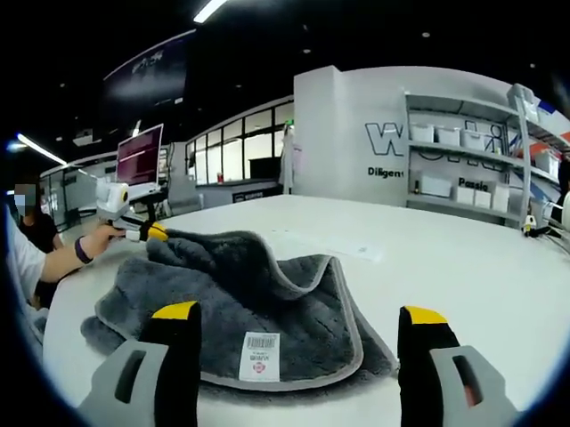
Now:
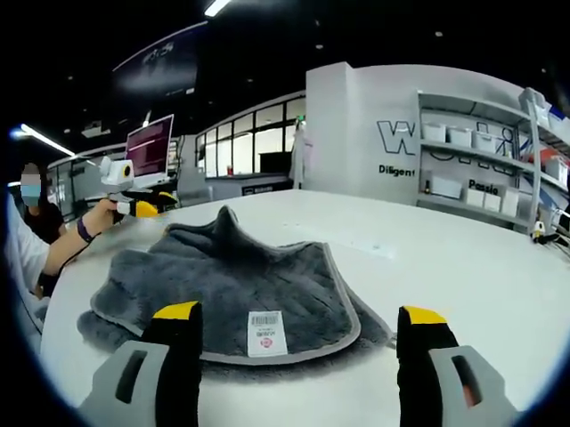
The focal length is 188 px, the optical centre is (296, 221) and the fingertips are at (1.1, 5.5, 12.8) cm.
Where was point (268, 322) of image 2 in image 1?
[264, 345]
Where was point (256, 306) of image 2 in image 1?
[255, 326]
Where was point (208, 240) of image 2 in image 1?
[208, 253]
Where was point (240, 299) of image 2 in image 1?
[239, 317]
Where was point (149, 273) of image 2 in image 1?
[152, 283]
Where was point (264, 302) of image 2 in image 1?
[263, 323]
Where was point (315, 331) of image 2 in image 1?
[313, 359]
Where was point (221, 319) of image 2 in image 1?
[217, 338]
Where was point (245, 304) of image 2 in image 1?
[243, 323]
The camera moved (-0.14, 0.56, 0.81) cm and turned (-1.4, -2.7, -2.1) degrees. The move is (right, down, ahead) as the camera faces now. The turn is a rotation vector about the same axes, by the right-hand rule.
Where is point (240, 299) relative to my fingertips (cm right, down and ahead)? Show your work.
In image 1: (239, 317)
Lens distortion: too large to triangulate
Depth by eye ≈ 17.7 cm
Right of the camera ≈ -5.8 cm
Down from the camera ≈ 8.1 cm
Offset = (right, down, depth) - fingertips = (-5.8, 8.1, 17.7) - (1.1, 5.5, 12.8) = (-6.9, 2.6, 4.9) cm
Is that point where the fingertips would close? no
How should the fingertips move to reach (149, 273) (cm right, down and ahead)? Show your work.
In image 1: (152, 283)
Lens distortion: too large to triangulate
Depth by eye ≈ 17.9 cm
Right of the camera ≈ -18.9 cm
Down from the camera ≈ 6.6 cm
Offset = (right, down, depth) - fingertips = (-18.9, 6.6, 17.9) - (1.1, 5.5, 12.8) = (-20.0, 1.1, 5.1) cm
Is that point where the fingertips would close? no
